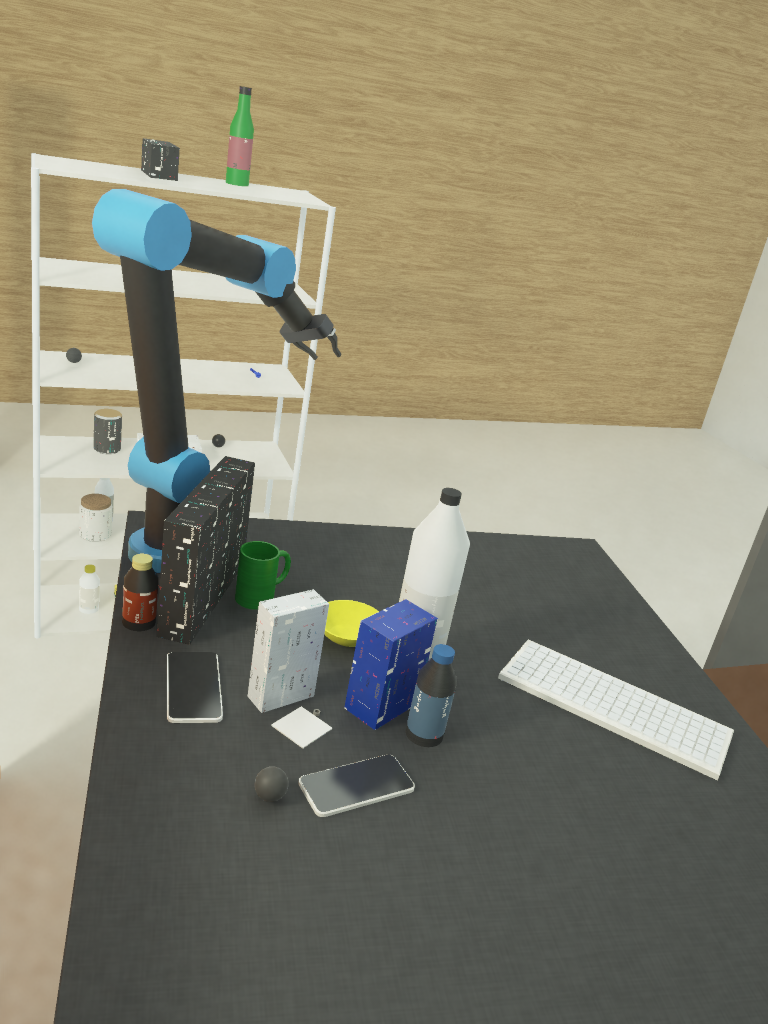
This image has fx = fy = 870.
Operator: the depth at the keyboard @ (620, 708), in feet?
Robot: 4.5 ft
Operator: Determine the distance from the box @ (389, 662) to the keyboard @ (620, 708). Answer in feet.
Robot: 1.4 ft
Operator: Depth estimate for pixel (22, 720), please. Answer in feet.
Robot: 7.1 ft
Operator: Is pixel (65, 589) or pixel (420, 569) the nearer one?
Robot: pixel (420, 569)
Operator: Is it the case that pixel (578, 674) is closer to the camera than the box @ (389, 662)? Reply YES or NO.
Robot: NO
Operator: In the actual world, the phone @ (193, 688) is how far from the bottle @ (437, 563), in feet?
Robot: 1.3 ft
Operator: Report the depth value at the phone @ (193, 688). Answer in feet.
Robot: 4.1 ft
